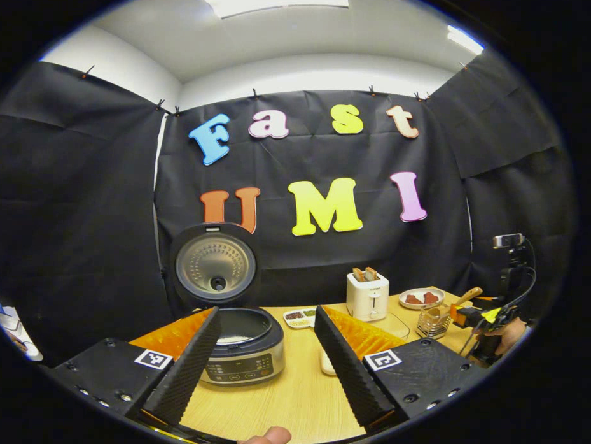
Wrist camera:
[INFO] the spot at pixel [357, 85] depth from viewpoint: 1026 millimeters
[INFO] estimated depth of the spot at pixel [217, 175]: 930 millimeters
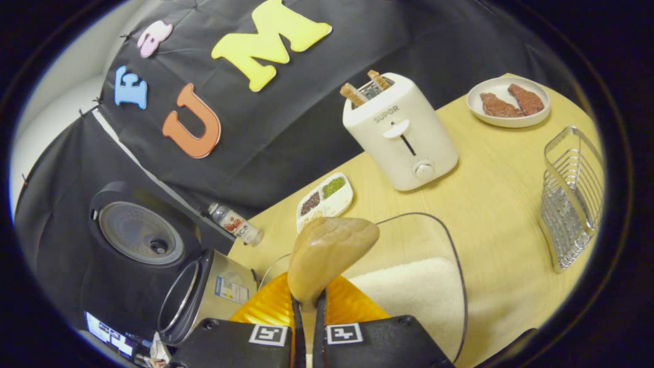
[INFO] the wooden spoon at [330, 252] depth from viewpoint: 81 millimeters
[INFO] estimated depth of the toaster at [402, 134]: 250 millimeters
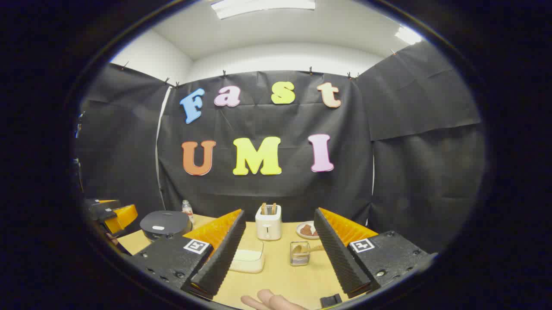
[INFO] the white toaster at [268, 222] depth from viewpoint: 607 millimeters
[INFO] estimated depth of the small bottle at [186, 208]: 659 millimeters
